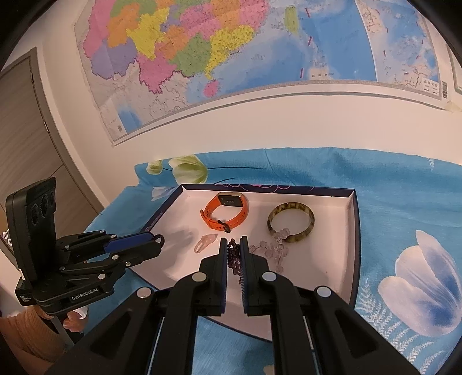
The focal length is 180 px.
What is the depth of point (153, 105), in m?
0.353
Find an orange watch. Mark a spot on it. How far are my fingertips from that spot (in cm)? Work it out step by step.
Where the fingertips would meet: at (233, 248), depth ≈ 12.9 cm
Orange watch: at (231, 199), depth ≈ 27.1 cm
Forward = object depth − fingertip depth = 27.1 − 12.9 = 14.2 cm
Right of the fingertips ≈ -0.1 cm
Down from the fingertips ≈ -3.6 cm
Total distance = √(forward² + right² + down²) = √(14.2² + (-0.1)² + (-3.6)²) = 14.6 cm
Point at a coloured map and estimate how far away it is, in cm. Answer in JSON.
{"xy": [154, 59], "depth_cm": 26.1}
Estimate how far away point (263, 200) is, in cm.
26.0
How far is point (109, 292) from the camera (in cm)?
10.4
